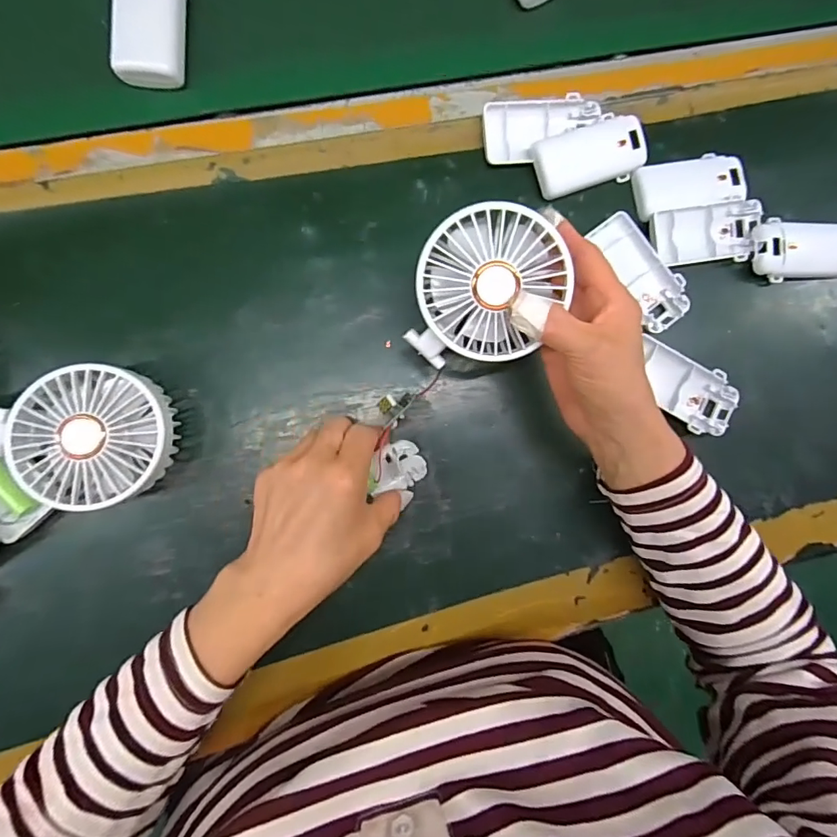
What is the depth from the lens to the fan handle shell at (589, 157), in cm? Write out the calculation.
Opposite edges: (535, 172), (646, 141)
Real span parallel to the image plane ≈ 8.9 cm
Span in the image = √((646 − 535)² + (172 − 141)²) = 115 px
Focal length ≈ 490 px
Depth = focal length × real span / span in the image = 490 × 8.9 / 115 = 37.9 cm
